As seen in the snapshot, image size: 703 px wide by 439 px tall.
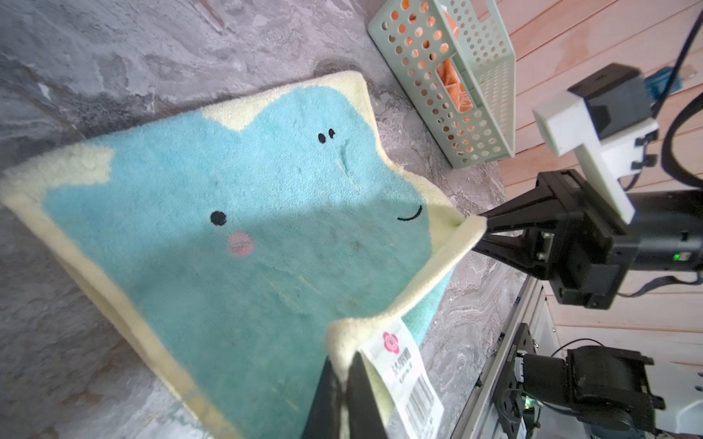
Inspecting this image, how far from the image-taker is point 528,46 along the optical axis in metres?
0.544

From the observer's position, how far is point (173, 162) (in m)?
0.137

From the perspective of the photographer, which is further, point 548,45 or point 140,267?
point 548,45

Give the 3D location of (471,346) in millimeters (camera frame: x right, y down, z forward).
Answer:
(174, 156, 337)

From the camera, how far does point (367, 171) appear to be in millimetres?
243

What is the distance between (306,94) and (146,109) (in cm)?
11.5

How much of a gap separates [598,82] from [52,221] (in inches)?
11.47

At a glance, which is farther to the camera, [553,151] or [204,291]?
[553,151]

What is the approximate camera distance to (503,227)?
215 millimetres

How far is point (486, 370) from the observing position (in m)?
0.352

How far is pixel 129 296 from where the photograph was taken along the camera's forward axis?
0.371 feet

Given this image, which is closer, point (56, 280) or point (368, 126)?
point (56, 280)

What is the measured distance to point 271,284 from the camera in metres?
0.152

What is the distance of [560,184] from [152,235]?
299 mm

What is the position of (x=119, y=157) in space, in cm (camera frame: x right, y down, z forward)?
(-11.2, -3.2, 12.2)

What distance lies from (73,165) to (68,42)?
6.6cm

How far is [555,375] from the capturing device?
0.361m
